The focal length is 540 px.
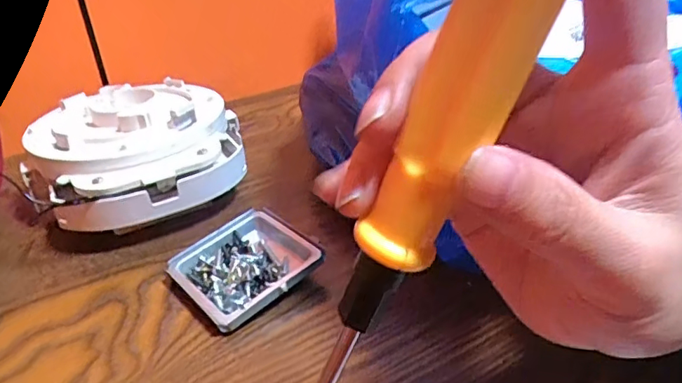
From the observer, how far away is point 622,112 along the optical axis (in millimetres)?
131

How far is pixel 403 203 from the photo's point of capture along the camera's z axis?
0.12 meters

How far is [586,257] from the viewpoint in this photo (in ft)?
0.40

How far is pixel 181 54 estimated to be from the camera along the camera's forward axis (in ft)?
1.79

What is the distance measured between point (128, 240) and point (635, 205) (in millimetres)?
306

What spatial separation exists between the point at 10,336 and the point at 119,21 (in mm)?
358

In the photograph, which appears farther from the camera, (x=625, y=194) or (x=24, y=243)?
(x=24, y=243)

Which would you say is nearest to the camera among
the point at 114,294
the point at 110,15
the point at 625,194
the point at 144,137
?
the point at 625,194

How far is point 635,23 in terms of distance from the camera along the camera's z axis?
126 mm

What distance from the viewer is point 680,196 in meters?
0.13

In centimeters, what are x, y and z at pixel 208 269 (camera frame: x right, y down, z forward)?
(-7.7, 4.5, 31.2)

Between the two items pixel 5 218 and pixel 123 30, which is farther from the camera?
pixel 123 30

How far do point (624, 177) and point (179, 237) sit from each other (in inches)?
11.10

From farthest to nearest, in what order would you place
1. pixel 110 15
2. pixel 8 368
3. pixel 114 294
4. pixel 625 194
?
1. pixel 110 15
2. pixel 114 294
3. pixel 8 368
4. pixel 625 194

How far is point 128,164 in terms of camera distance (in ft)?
1.11

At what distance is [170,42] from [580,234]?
1.639 ft

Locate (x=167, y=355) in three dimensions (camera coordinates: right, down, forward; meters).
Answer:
(-0.087, 0.082, 0.268)

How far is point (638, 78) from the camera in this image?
12.8cm

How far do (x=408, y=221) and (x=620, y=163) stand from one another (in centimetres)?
5.8

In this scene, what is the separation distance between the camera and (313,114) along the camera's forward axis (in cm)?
38.2

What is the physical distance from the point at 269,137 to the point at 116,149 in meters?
0.16

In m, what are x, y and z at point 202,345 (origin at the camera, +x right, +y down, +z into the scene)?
(-0.070, 0.078, 0.271)

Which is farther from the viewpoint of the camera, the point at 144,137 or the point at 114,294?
the point at 144,137
